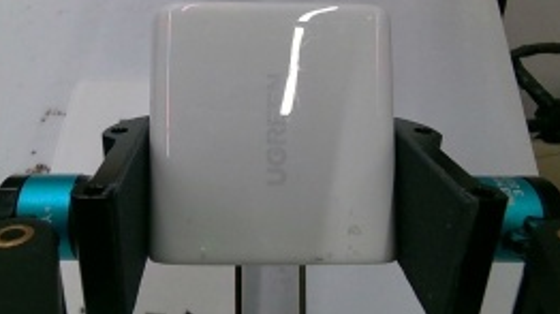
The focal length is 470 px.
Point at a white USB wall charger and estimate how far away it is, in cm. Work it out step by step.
Location: (272, 131)
Opposite edges: (271, 5), (271, 261)
Apparent size = 261 − 5 = 256 px
Physical size ≈ 4.4 cm
Distance = focal length × physical size ÷ apparent size = 470 × 4.4 ÷ 256 = 8.1 cm
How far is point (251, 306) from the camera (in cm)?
19.7
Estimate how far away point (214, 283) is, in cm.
17.4
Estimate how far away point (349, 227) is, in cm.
8.0
